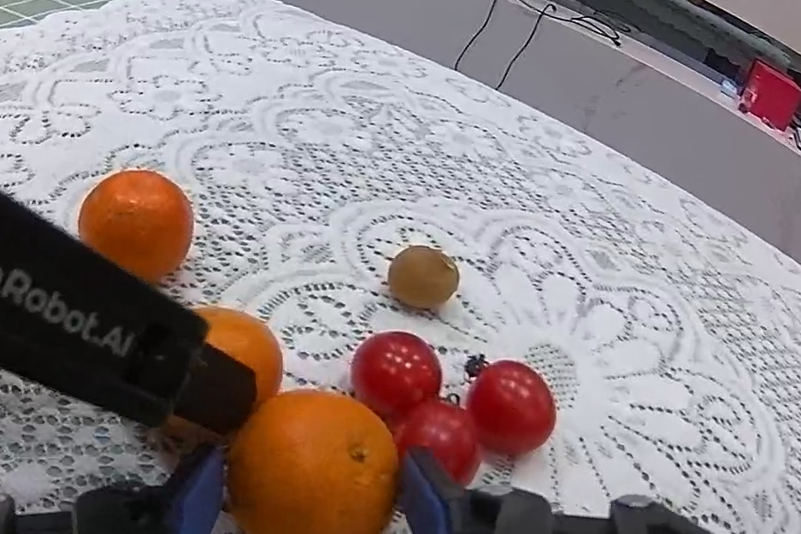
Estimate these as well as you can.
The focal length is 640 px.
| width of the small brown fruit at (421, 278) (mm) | 29 |
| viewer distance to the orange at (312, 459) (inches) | 5 |
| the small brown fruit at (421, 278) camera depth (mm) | 250 |
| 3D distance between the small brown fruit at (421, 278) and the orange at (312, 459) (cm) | 13 |
